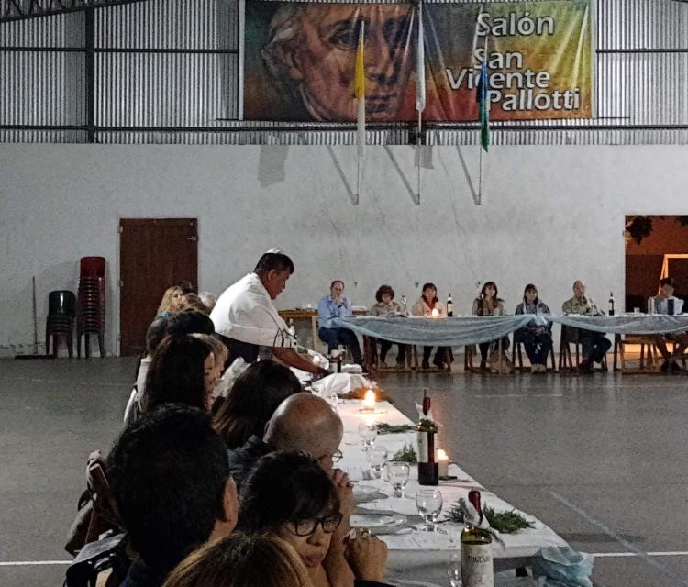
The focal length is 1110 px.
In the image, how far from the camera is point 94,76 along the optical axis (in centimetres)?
1698

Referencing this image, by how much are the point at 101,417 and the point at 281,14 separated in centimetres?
895

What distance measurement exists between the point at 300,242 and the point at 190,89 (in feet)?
9.62

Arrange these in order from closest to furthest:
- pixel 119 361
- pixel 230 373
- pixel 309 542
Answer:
pixel 309 542
pixel 230 373
pixel 119 361

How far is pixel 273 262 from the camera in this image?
237 inches

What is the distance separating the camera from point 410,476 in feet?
12.9

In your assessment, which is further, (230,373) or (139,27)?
(139,27)

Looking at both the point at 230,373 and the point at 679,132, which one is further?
the point at 679,132

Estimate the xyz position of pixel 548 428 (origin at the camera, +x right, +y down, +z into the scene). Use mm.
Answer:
(1651, 1094, 8945)

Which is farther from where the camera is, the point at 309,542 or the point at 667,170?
the point at 667,170

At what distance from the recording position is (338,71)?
16.8m

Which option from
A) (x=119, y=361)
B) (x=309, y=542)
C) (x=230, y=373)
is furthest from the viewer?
(x=119, y=361)

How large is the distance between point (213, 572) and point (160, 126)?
16359mm

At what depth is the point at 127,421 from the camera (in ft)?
15.1

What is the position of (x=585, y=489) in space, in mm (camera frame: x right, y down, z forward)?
(1409, 1142, 6449)

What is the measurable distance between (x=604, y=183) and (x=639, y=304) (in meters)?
3.91

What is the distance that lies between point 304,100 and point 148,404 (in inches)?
529

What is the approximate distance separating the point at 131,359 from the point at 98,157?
3141 mm

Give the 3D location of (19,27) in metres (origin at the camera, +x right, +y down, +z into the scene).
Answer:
(-4.96, -4.06, 16.92)

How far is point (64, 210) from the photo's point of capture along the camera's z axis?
54.9ft

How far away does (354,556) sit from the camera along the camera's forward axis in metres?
2.53

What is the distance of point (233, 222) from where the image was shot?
16.8m

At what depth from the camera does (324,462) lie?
10.4 feet
